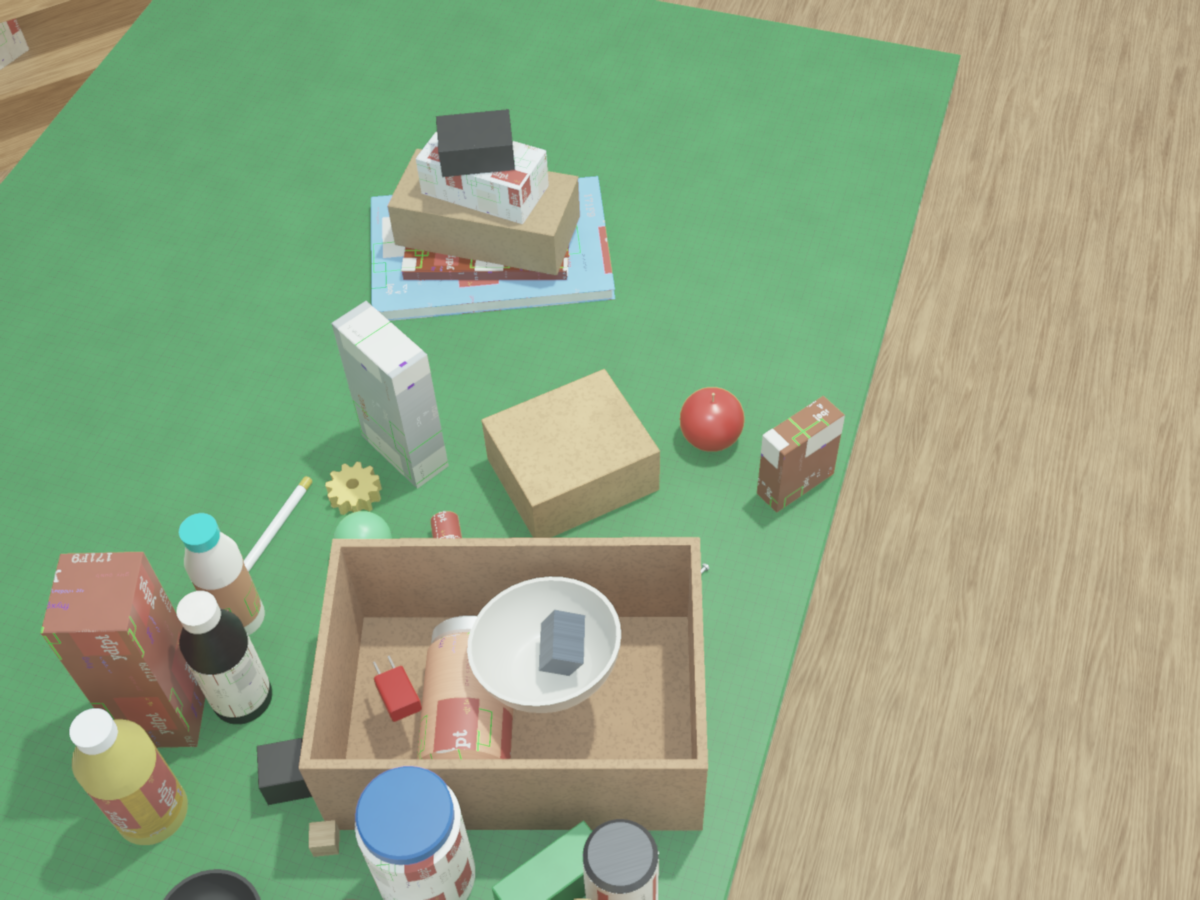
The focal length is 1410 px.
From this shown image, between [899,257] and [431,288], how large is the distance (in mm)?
493

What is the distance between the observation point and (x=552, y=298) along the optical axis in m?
1.452

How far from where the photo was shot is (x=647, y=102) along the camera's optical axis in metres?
1.644

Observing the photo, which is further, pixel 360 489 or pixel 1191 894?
pixel 1191 894

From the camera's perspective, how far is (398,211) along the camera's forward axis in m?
1.430

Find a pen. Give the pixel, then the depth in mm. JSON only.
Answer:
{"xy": [277, 523], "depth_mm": 1296}

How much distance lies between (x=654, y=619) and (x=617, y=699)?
0.083 meters

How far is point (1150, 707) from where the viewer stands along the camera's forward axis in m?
1.910

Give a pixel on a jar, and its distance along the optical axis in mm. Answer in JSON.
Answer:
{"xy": [414, 837], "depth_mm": 984}

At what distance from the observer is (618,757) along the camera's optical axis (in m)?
1.156

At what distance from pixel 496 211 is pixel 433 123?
0.279m

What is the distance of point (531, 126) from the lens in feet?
5.329

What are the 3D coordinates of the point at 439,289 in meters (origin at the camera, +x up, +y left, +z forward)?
(0.166, 0.166, 1.455)

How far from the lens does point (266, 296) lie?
4.845ft

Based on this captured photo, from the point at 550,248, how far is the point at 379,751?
533 mm

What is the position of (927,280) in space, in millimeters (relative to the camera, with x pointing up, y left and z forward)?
(288, -556, 2385)

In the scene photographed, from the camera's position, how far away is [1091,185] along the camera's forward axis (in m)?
2.511

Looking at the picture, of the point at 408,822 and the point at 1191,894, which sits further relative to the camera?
the point at 1191,894

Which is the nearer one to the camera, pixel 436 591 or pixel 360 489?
pixel 436 591
